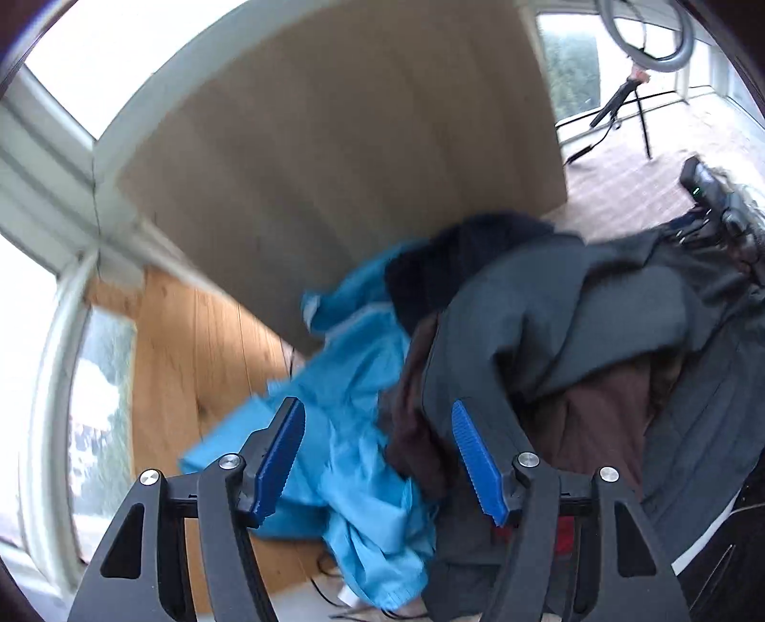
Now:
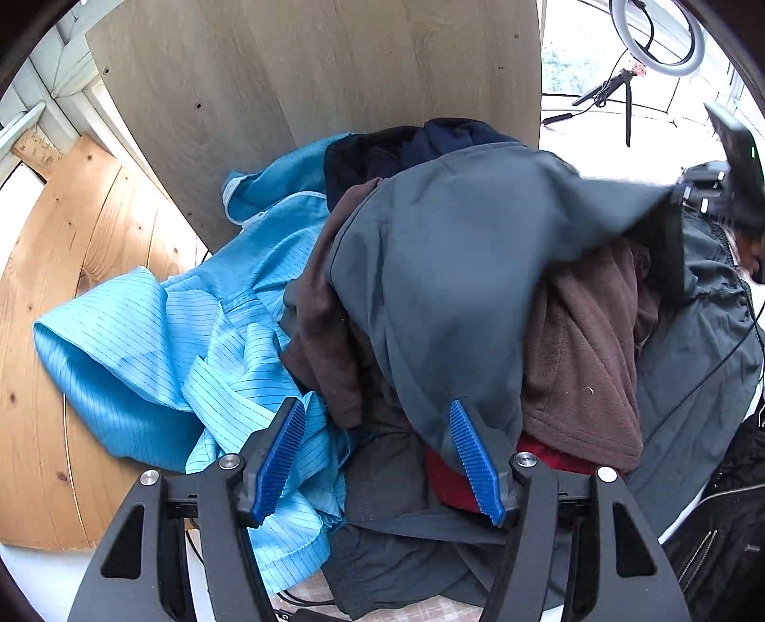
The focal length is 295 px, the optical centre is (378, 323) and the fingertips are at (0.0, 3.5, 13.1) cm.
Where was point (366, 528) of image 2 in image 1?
[451, 562]
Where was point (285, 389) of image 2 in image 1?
[392, 480]
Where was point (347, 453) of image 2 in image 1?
[435, 512]
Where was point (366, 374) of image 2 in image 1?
[447, 460]
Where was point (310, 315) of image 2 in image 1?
[404, 432]
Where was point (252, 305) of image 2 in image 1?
[355, 418]
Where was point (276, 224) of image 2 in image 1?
[356, 336]
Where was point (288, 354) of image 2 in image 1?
[389, 453]
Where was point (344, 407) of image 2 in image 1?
[433, 486]
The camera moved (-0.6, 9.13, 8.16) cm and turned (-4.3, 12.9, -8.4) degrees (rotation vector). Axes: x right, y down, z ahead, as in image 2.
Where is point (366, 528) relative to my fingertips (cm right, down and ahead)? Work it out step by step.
Same point in image 1: (451, 562)
Lens distortion: too large to triangulate
Depth by eye ≈ 21.2 cm
Right of the camera ≈ -1.0 cm
Down from the camera ≈ 17.8 cm
Offset = (right, down, depth) - fingertips = (-1.0, 17.8, 21.2) - (0.0, 3.5, 13.1) = (-1.0, 14.3, 8.1) cm
Between the fingers? no
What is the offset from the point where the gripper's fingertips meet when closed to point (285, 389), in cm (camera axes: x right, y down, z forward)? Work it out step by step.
Same point in image 1: (392, 480)
Lens distortion: too large to triangulate
Depth by eye ≈ 20.2 cm
Right of the camera ≈ -6.7 cm
Down from the camera ≈ 4.7 cm
Offset = (right, down, depth) - fingertips = (-6.7, 4.7, 20.2) - (0.0, 3.5, 13.1) = (-6.7, 1.2, 7.1) cm
Between the fingers? no
